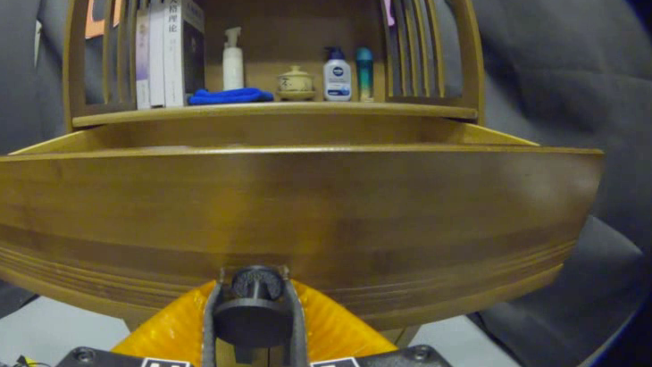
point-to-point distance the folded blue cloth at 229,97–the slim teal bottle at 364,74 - 311 mm
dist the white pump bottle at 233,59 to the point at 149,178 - 510 mm
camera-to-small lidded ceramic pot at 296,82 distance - 534 mm
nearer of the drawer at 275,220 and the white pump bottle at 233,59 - The drawer
